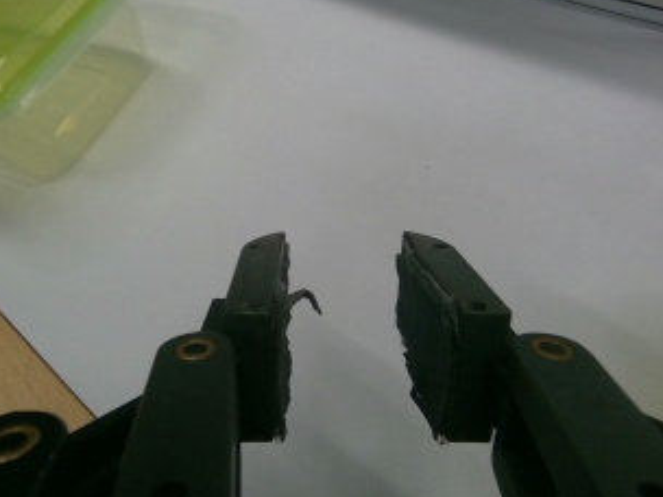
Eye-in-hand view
**From this vantage point, how far off is point column 535, row 225? Use mm.**
The distance from the camera to point column 535, row 225 is 163 mm.

**Does point column 524, row 186 lie farther from the camera than point column 474, row 413?**
Yes.

**closer one? point column 428, row 55 / point column 469, row 205**
Between point column 428, row 55 and point column 469, row 205, the lens is nearest to point column 469, row 205.

**camera to point column 435, row 155 distance pls
Use mm.**
Point column 435, row 155 lies at roughly 182 mm from the camera.

**How far into the scene is point column 522, row 138, counting from the camera? Use mm.**
The distance between the camera and point column 522, row 138 comes out to 180 mm.

**Q: distance between point column 535, row 225 and point column 522, row 138? Use mm.**
Between point column 535, row 225 and point column 522, row 138, the distance is 38 mm.

